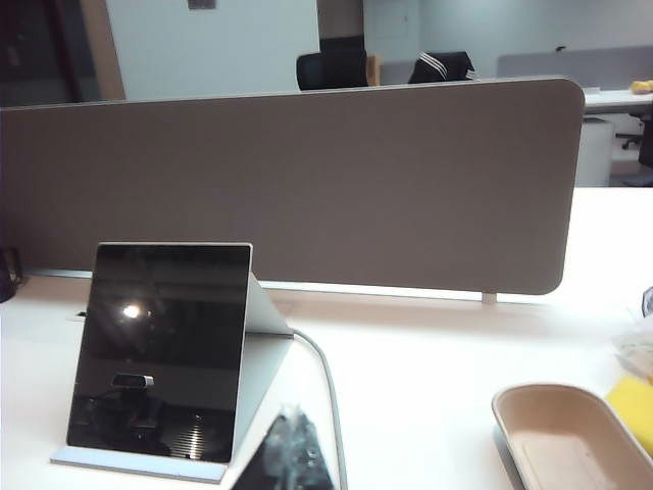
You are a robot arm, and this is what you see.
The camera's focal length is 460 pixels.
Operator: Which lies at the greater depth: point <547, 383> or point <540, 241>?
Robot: Point <540, 241>.
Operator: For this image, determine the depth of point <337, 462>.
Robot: 18.4 in.
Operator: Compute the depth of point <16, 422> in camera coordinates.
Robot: 21.9 in.
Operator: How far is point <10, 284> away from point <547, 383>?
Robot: 36.3 in.
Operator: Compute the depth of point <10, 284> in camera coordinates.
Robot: 34.6 in.
